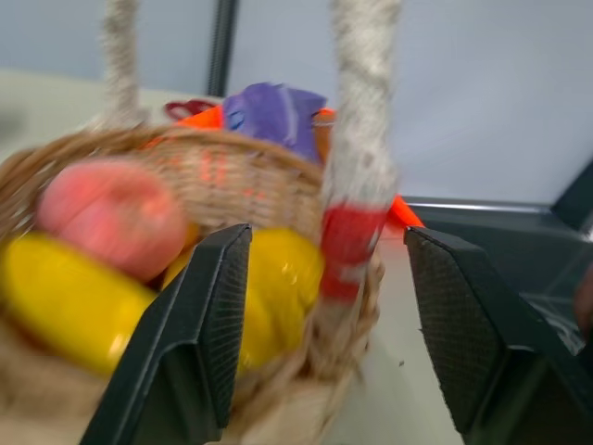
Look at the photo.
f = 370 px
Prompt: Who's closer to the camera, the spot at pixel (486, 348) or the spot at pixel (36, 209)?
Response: spot at pixel (486, 348)

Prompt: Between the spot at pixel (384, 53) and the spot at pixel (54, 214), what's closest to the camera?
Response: spot at pixel (384, 53)

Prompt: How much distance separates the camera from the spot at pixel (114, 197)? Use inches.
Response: 7.2

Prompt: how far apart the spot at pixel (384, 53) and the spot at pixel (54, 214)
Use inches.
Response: 6.5

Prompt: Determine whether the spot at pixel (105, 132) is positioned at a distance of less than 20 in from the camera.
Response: Yes.

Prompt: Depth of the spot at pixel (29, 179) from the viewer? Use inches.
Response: 7.8

